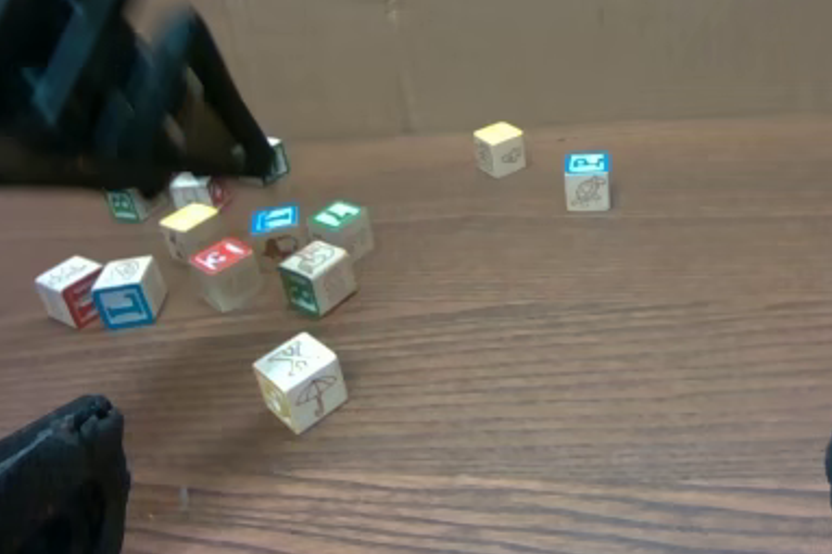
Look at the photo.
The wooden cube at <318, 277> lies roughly 32.8 centimetres from the fingertips.
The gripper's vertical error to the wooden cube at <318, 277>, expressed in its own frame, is 15.0 centimetres down.
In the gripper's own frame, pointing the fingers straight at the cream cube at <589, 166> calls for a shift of 6.3 centimetres to the right and 12.1 centimetres down.
